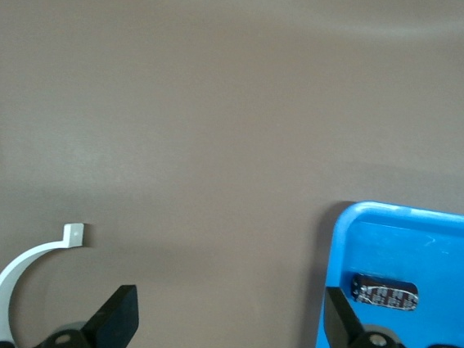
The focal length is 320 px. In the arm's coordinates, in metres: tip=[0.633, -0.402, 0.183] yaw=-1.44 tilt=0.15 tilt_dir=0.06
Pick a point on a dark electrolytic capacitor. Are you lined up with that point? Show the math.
Dark electrolytic capacitor: at (377, 291)
Spot straight below the gripper: (240, 249)
Gap right in the image ≈ 0.141 m
Gap up in the image ≈ -0.042 m
Image right, in the arm's axes = (cos(yaw), sin(yaw)) = (cos(-1.44), sin(-1.44)) = (0.130, -0.991)
Image up, in the arm's axes = (-sin(yaw), cos(yaw)) = (0.991, 0.130)
Move = gap right × image right + gap up × image up = 0.141 × (0.130, -0.991) + (-0.042) × (0.991, 0.130) = (-0.023, -0.145) m
New position = tip + move = (0.633, -0.402) + (-0.023, -0.145) = (0.610, -0.547) m
Length of the move = √((-0.023)² + (-0.145)²) = 0.147 m
Lined up (within 0.02 m)? 0.147 ≥ 0.02, so no
